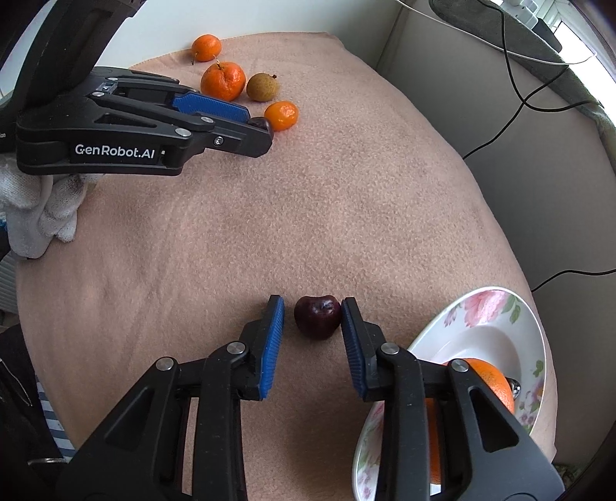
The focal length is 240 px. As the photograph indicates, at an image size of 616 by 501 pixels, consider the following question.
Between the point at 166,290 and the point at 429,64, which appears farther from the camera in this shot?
the point at 429,64

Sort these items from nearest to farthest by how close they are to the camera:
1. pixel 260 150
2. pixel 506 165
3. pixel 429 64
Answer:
pixel 260 150, pixel 506 165, pixel 429 64

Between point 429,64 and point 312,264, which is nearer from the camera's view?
point 312,264

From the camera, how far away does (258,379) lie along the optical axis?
6.5 cm

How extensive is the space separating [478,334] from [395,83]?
44.2 cm

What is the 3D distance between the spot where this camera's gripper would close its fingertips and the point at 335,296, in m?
0.015

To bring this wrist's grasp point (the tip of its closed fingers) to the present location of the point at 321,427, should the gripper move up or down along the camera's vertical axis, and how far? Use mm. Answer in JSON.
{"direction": "down", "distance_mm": 65}

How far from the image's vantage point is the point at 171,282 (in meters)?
0.116

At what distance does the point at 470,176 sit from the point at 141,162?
262 millimetres

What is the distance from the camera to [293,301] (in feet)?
0.419

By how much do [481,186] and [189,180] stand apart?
0.387m

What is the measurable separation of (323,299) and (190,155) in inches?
3.67

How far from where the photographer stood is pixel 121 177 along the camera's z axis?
132 mm

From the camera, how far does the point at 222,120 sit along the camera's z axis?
0.363ft

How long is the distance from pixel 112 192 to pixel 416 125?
0.278 m

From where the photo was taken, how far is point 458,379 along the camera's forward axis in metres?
0.058

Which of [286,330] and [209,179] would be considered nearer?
[286,330]

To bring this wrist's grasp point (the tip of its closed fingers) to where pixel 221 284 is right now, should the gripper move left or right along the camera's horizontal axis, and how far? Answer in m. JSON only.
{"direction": "left", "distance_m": 0.050}

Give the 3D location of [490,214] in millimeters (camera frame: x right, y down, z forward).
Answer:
(182, -30, 186)

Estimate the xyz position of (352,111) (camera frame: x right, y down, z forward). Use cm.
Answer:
(3.9, -12.1, 19.2)

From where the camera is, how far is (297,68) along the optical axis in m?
0.212

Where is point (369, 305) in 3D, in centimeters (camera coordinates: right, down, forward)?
(3.5, 3.6, 13.3)

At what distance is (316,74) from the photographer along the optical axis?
212 mm

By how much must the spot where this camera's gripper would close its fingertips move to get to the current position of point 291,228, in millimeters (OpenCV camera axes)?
(-12, -46, 14)

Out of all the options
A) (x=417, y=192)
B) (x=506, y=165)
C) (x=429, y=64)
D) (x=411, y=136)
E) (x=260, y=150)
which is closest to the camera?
(x=260, y=150)

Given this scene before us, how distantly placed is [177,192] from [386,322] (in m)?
0.157

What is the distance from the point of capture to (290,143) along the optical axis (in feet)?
0.551
